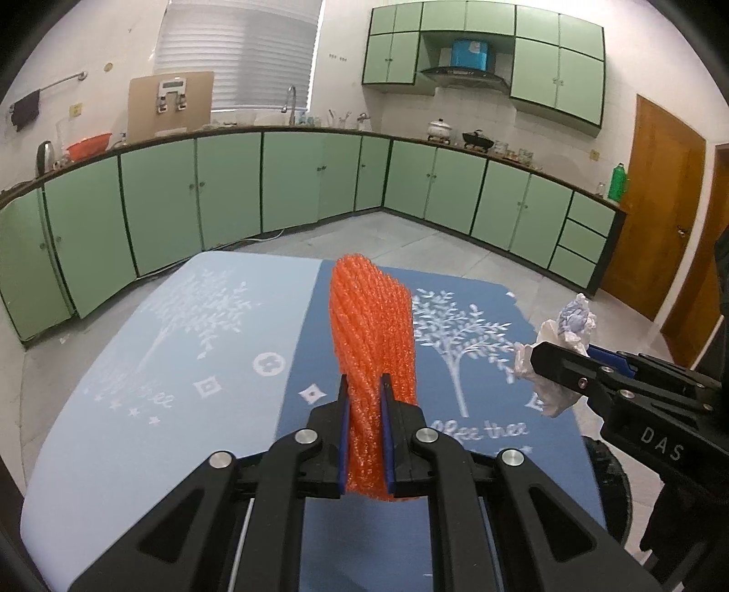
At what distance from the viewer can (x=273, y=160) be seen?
1.482 metres

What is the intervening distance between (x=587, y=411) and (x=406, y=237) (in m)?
1.696

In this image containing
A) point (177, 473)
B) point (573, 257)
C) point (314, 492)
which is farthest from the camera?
point (573, 257)

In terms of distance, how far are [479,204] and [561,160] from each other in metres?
0.970

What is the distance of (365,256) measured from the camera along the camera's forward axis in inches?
67.01

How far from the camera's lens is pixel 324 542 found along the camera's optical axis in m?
0.135

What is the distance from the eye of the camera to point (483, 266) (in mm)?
1799

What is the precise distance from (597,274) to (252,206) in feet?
8.092

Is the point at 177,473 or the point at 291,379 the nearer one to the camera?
the point at 177,473

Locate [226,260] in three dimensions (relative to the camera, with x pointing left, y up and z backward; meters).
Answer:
(0.235, 0.084, -0.427)

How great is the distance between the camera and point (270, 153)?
143.7 cm

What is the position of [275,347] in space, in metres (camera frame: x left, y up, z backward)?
(0.095, -0.039, -0.285)

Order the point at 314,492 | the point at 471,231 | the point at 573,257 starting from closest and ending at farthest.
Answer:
the point at 314,492
the point at 573,257
the point at 471,231

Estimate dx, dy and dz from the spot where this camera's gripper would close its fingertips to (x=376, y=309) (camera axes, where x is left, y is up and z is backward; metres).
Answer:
(-0.006, 0.035, -0.007)

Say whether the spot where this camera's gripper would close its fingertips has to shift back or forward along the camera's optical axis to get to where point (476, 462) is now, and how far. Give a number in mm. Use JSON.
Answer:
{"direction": "back", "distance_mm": 61}

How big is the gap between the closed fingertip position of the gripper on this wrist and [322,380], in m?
0.137

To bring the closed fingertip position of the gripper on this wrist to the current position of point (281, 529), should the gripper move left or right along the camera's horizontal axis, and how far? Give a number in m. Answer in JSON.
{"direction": "left", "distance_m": 0.017}

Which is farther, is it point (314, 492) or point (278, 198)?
point (278, 198)

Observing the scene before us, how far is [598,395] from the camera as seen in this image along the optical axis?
0.081 meters

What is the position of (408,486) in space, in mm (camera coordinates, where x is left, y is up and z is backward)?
(-12, -48, -65)

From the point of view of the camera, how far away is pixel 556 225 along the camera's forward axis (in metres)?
1.643

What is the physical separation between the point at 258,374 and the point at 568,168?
8.948 ft

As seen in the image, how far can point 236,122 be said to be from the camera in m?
1.237

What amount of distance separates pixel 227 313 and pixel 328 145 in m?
1.838

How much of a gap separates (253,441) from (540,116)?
2844 mm

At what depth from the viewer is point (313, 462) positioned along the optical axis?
0.071 meters
